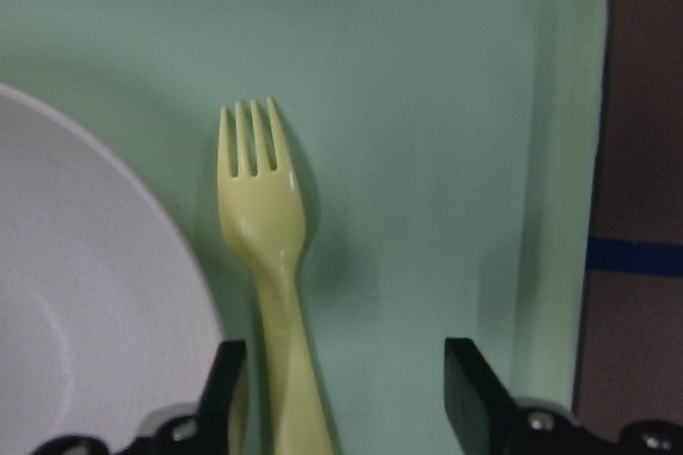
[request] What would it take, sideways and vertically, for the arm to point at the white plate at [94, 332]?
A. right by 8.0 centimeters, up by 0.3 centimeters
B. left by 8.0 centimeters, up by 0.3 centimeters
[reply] B. left by 8.0 centimeters, up by 0.3 centimeters
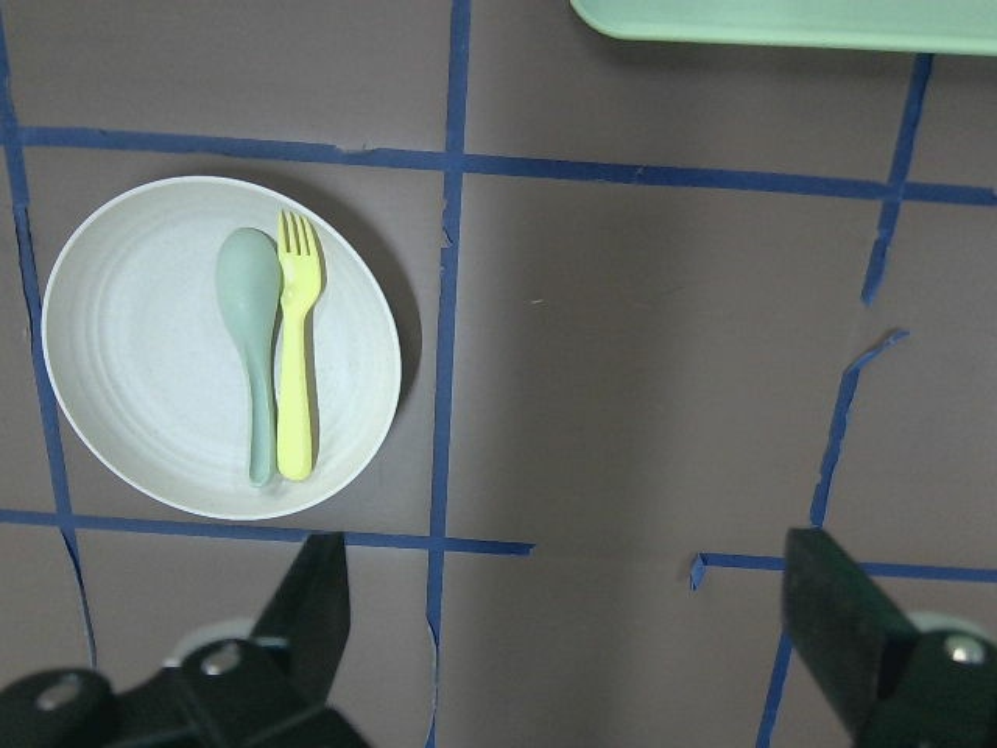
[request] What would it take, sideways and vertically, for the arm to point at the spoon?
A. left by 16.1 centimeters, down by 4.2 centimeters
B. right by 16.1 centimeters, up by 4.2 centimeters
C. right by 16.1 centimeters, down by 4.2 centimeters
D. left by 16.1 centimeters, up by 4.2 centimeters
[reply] D. left by 16.1 centimeters, up by 4.2 centimeters
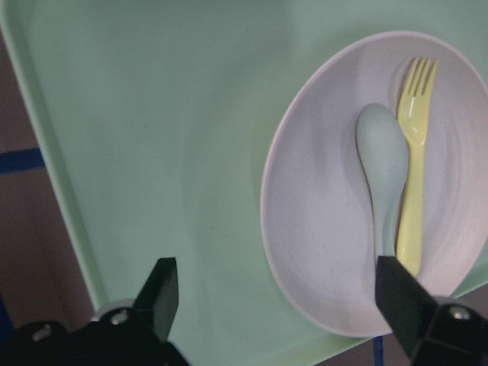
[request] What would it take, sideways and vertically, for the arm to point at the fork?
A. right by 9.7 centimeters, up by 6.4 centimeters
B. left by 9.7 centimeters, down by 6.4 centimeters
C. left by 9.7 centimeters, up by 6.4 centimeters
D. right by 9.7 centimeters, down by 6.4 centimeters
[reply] A. right by 9.7 centimeters, up by 6.4 centimeters
